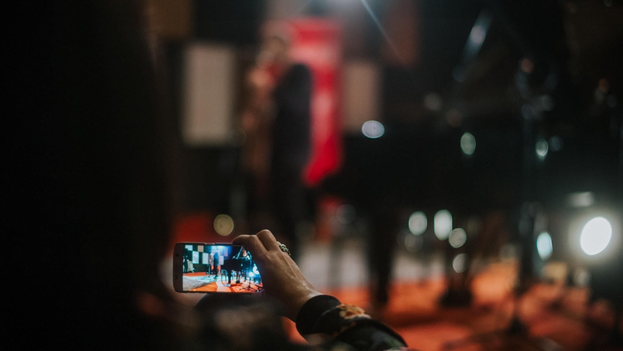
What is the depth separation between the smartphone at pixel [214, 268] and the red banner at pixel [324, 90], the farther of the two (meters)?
About 4.05 m

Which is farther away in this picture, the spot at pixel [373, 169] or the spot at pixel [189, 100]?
The spot at pixel [189, 100]

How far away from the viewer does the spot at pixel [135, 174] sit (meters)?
About 0.69 m

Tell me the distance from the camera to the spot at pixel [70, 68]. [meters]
About 0.68 m

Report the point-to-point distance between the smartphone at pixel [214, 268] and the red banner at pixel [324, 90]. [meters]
About 4.14 m

